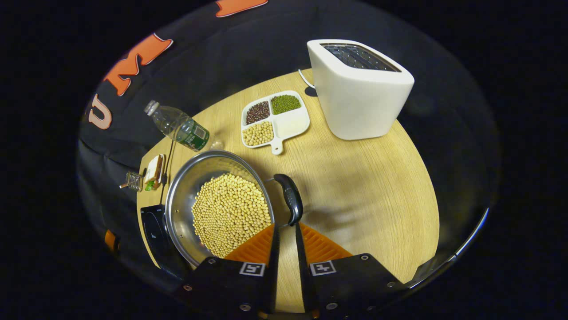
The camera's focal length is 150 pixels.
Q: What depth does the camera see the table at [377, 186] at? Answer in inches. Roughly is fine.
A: 8 in.
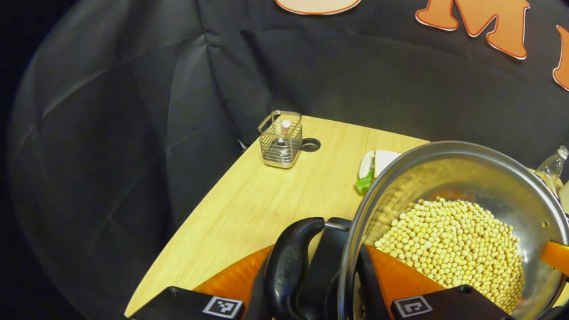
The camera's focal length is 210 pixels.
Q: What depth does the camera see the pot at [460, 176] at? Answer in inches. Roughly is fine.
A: 6 in.
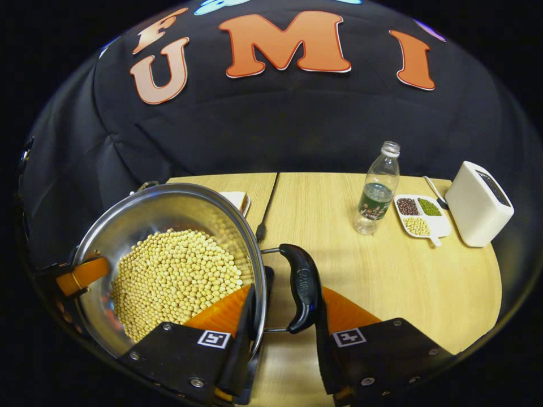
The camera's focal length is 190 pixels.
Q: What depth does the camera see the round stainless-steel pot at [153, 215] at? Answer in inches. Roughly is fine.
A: 8 in.
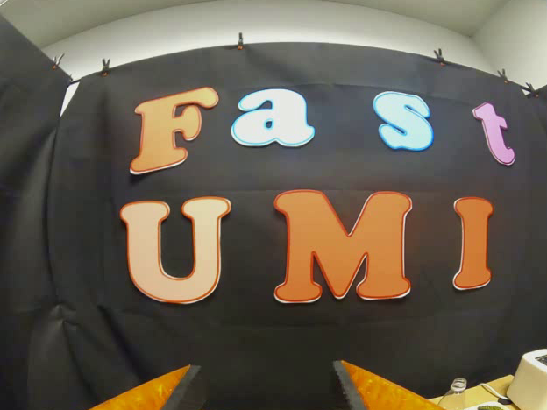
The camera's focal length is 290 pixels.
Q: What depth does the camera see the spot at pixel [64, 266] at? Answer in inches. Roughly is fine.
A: 24 in.
